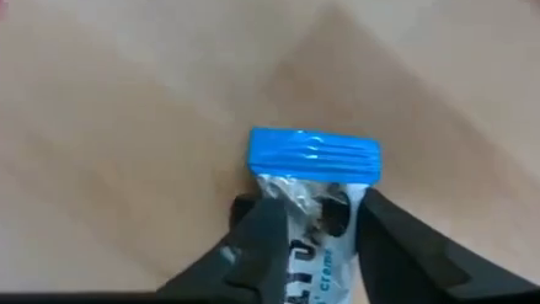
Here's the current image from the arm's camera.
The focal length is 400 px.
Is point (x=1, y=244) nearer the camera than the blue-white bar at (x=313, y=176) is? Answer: No.
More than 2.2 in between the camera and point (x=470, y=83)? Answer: Yes.
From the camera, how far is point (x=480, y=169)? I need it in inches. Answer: Approximately 4.2 in.
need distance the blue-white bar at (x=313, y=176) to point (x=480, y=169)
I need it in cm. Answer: My estimate is 4.8 cm.
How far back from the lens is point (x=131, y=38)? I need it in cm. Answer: Roughly 10.2 cm from the viewpoint.
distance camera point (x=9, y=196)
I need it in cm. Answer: It's about 11.5 cm away.
